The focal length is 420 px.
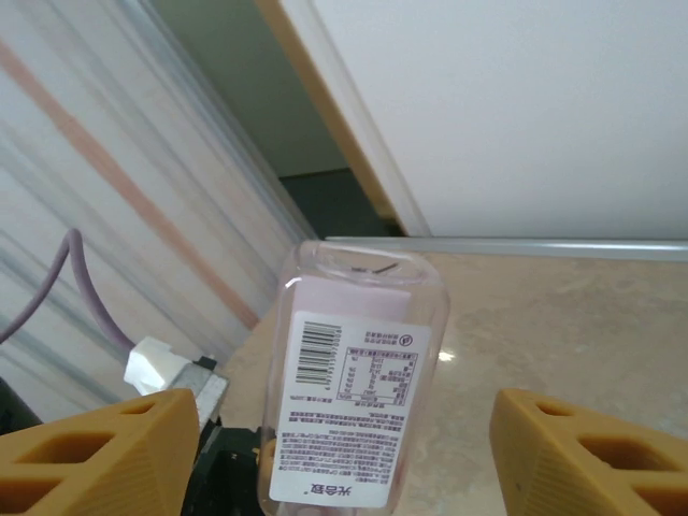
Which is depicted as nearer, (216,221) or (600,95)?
(600,95)

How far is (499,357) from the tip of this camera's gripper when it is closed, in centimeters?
53.4

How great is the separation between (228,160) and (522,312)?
0.673 meters

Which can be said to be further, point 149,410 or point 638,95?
point 638,95

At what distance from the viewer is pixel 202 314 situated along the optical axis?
0.910 meters

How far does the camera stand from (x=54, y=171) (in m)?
0.713

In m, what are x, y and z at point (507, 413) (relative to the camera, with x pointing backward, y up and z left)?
(-0.085, -0.032, -0.034)

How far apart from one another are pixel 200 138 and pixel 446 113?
0.507m

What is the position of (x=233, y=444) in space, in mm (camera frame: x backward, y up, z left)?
(-239, -107, 61)

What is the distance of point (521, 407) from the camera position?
80mm

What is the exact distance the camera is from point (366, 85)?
0.748 metres

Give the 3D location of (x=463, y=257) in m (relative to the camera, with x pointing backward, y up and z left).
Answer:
(-0.754, -0.004, -0.218)

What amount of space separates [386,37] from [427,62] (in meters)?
0.076

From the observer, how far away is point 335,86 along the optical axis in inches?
30.88

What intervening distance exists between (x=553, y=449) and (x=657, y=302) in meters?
0.574

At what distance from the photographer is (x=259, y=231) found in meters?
0.999

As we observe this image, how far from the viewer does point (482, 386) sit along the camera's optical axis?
554mm

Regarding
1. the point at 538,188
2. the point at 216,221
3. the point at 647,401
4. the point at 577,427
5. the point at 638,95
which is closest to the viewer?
the point at 577,427

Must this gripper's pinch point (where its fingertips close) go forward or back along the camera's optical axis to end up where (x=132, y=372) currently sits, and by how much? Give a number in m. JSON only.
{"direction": "forward", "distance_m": 0.108}

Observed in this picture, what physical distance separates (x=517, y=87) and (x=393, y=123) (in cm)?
23.3

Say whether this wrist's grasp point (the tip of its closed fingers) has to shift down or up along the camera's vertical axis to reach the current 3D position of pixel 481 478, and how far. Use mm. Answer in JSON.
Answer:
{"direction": "down", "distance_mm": 217}

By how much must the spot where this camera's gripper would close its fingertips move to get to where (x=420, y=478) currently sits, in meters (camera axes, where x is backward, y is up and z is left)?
(-0.412, -0.235, -0.095)

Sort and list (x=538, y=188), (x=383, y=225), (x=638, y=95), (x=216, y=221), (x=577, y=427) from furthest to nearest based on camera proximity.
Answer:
1. (x=383, y=225)
2. (x=216, y=221)
3. (x=538, y=188)
4. (x=638, y=95)
5. (x=577, y=427)

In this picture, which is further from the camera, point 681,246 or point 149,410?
point 681,246

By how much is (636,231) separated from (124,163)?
2.924 feet

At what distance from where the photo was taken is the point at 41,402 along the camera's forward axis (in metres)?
0.713

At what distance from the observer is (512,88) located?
1.989 ft
